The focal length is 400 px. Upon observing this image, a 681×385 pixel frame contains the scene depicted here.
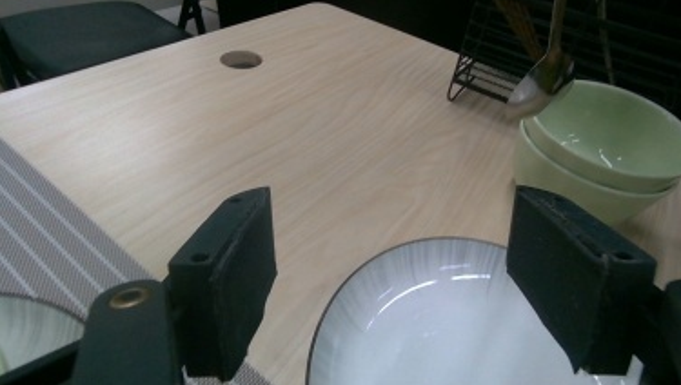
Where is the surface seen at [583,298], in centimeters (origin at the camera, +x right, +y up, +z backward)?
(4.4, -1.9, -6.9)

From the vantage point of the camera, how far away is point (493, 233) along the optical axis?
12.29 inches

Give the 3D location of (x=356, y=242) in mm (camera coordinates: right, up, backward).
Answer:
(12, -37, -291)

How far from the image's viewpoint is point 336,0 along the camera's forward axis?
4.489ft

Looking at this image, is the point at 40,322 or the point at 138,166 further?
the point at 138,166

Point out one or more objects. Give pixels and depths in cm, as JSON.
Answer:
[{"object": "white plate", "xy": [442, 333], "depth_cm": 23.0}]

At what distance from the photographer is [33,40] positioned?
89.9cm

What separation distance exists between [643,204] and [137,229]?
0.359 m

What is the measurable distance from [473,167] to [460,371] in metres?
0.207

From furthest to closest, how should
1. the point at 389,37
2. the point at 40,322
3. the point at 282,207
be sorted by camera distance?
the point at 389,37 > the point at 282,207 > the point at 40,322

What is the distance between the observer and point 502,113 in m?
0.453

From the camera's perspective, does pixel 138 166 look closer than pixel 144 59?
Yes

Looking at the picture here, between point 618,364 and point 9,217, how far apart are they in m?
0.347

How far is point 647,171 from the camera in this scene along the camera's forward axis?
0.304 m

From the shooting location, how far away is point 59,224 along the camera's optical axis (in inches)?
10.89

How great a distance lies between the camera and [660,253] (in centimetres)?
31.5

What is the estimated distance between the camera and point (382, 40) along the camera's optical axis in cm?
56.9

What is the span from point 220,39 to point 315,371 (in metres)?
0.458
